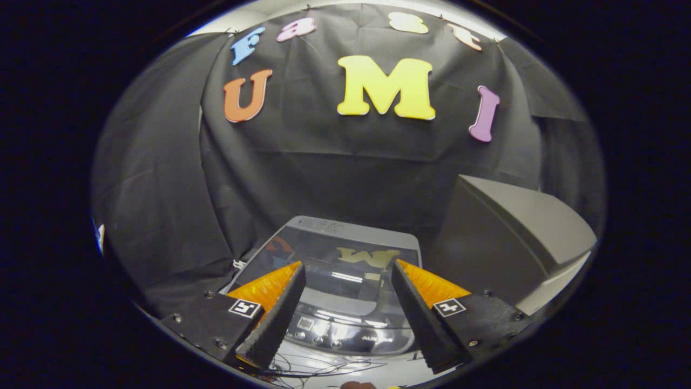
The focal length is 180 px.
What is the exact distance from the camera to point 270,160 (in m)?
0.726

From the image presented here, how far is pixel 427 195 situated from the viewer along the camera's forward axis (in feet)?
2.159

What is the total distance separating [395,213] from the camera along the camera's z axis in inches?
28.26

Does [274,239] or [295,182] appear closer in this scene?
[274,239]

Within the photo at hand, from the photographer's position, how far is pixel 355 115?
0.568m

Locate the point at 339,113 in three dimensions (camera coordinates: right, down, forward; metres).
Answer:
(-0.039, -0.370, 0.576)

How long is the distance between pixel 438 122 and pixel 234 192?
1052 millimetres

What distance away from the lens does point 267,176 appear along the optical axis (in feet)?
2.521

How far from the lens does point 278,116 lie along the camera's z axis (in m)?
0.624

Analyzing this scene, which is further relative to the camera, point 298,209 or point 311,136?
point 298,209

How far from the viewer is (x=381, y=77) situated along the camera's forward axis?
47.5 centimetres

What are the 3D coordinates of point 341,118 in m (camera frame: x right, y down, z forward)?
(-0.029, -0.349, 0.583)

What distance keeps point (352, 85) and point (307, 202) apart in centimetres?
58.9

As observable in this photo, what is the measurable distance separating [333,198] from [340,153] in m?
0.214

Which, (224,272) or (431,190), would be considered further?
(224,272)

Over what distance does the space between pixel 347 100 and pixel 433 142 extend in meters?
0.358

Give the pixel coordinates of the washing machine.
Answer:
[345,281]

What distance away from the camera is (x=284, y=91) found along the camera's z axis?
22.34 inches
